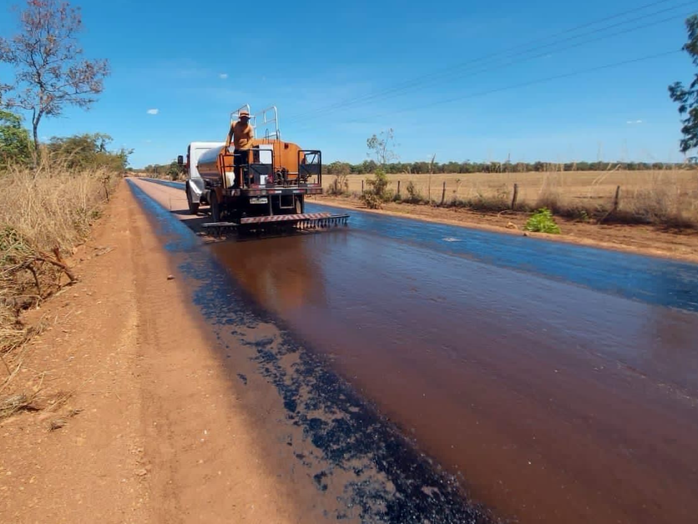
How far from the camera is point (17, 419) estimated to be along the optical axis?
2.56 m

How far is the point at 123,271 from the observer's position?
675cm

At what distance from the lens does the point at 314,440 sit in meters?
2.72

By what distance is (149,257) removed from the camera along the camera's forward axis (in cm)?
796

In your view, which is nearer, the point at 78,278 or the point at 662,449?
the point at 662,449

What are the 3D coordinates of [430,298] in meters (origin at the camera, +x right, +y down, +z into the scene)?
(1.11, 0.50, 5.68)

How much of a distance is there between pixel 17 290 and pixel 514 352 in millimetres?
6602

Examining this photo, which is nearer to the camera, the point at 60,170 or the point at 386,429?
the point at 386,429

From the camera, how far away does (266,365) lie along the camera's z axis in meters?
3.66

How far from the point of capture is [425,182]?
103ft

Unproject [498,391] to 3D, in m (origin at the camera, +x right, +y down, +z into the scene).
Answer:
(1.21, 1.08, 3.43)

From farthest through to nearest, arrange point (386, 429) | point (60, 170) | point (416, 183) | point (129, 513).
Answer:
point (416, 183) → point (60, 170) → point (386, 429) → point (129, 513)

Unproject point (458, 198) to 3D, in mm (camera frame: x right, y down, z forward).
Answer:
(5103, -3186, 18947)

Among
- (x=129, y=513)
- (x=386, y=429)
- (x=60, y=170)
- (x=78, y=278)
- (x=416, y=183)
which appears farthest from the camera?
(x=416, y=183)

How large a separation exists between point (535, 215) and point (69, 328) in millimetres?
13693

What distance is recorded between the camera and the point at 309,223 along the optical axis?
11.7 metres

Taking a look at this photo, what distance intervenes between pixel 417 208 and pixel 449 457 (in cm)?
1706

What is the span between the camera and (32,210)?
649 centimetres

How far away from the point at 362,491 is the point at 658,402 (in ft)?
8.58

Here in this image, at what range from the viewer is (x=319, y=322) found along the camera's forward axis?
4740 millimetres

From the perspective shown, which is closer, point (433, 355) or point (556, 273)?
point (433, 355)

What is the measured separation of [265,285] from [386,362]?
3.06 m

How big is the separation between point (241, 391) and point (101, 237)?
9969 millimetres
